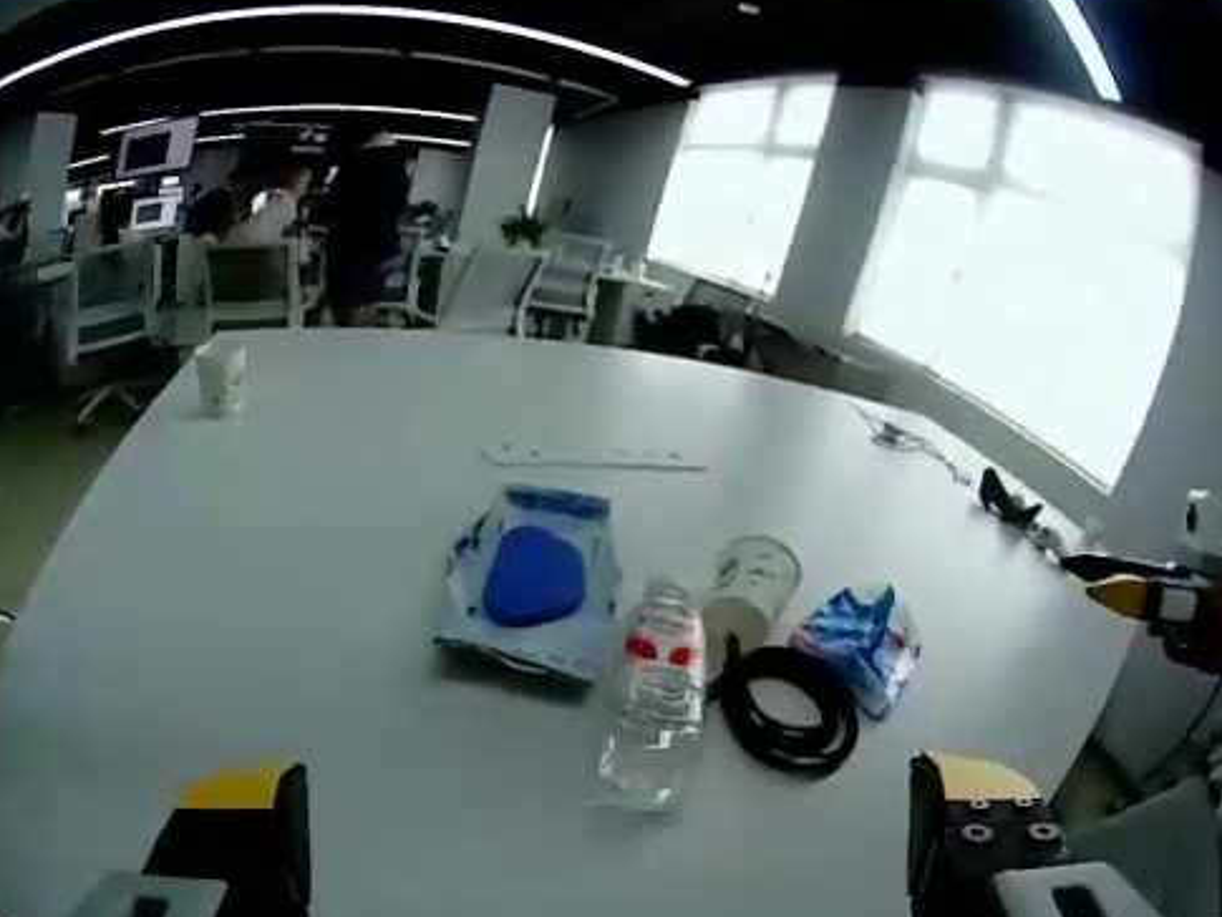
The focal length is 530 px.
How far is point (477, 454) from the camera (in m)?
0.58
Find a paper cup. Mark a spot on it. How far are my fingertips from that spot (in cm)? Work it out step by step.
Where the fingertips would meet: at (581, 747), depth ≈ 12.4 cm
Paper cup: at (757, 570), depth ≈ 39.3 cm
Ahead = object depth - fingertip depth = 39.3 - 12.4 = 26.9 cm
Right of the fingertips ≈ 12.9 cm
Down from the fingertips ≈ -2.9 cm
Total distance = √(ahead² + right² + down²) = √(26.9² + 12.9² + (-2.9)²) = 30.0 cm
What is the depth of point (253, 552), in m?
0.36
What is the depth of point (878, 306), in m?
2.41
